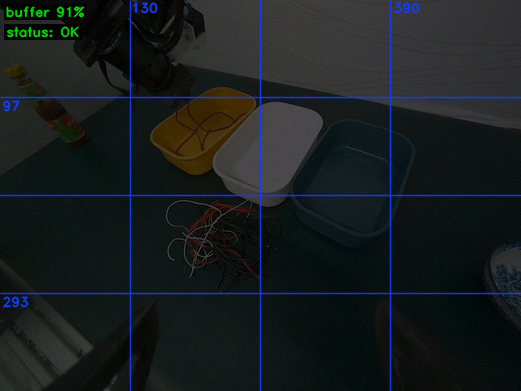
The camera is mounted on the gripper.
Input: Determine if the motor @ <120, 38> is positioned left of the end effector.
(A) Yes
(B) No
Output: (A) Yes
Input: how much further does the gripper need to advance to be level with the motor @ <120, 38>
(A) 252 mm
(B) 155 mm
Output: (A) 252 mm
